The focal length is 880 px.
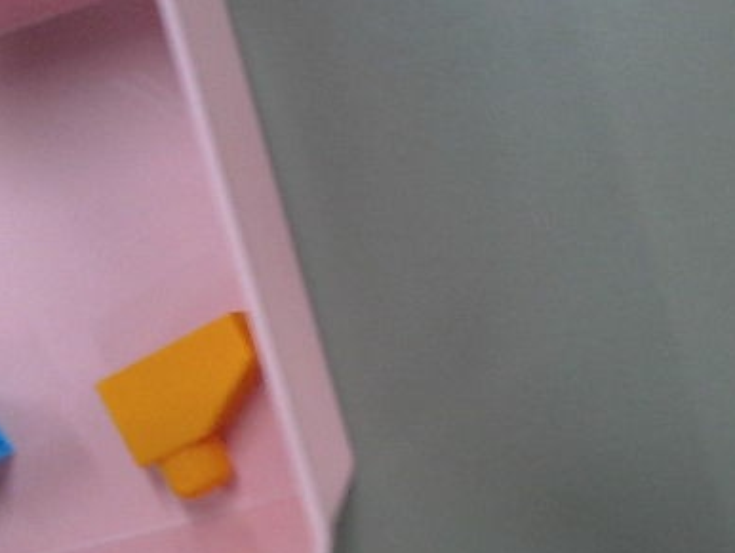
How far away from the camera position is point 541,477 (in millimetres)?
347

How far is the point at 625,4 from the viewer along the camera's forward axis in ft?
1.132

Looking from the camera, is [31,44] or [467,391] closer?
[467,391]

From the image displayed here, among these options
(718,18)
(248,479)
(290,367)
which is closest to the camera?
(290,367)

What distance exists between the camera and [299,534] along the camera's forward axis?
0.309m

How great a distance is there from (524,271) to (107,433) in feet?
0.622

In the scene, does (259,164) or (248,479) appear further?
(248,479)

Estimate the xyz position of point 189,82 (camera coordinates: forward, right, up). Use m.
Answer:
(0.267, -0.053, 0.057)

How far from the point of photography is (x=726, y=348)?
0.336 m

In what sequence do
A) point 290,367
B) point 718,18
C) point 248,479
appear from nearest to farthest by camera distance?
point 290,367 → point 718,18 → point 248,479

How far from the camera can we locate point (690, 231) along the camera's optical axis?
339mm

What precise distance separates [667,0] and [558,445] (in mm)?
178

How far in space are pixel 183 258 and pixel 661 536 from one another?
22.5cm

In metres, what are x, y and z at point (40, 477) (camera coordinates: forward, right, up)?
(0.384, -0.142, -0.088)

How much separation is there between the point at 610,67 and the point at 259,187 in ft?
0.472

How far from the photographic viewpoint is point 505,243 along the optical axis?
13.84 inches

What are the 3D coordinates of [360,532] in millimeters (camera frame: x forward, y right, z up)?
(360, -3, -106)

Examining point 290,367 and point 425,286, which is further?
point 425,286

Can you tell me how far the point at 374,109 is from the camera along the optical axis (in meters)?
0.361

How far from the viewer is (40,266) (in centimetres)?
38.5

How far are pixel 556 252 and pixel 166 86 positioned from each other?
175mm

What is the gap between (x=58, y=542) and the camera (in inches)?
15.06

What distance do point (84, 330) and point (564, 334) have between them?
0.202m
